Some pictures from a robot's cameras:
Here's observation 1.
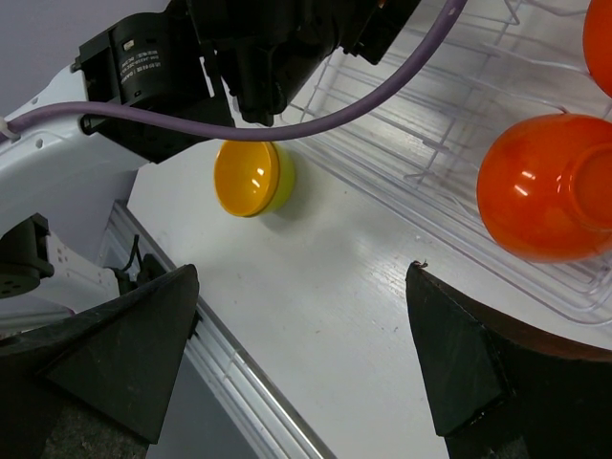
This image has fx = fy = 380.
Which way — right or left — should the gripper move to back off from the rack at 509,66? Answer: left
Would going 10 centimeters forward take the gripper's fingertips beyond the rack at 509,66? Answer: no
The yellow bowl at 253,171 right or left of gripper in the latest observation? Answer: left
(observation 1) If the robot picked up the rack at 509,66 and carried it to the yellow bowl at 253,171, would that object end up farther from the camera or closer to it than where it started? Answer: farther
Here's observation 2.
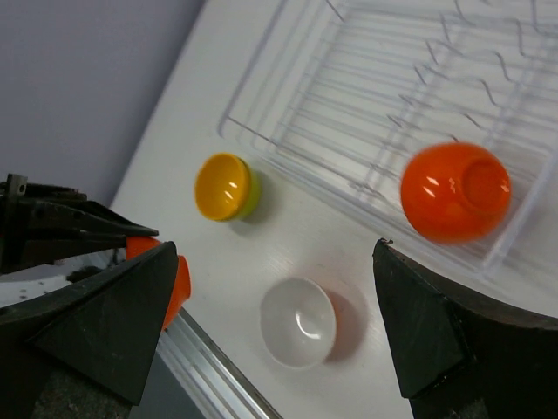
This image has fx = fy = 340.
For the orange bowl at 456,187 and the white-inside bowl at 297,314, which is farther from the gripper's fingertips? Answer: the white-inside bowl
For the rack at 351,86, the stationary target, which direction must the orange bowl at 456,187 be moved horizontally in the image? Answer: left
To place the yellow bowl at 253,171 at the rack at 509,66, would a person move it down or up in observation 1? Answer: up
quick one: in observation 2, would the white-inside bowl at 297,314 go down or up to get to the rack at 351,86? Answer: up
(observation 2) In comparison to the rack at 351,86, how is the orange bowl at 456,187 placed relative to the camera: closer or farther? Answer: closer
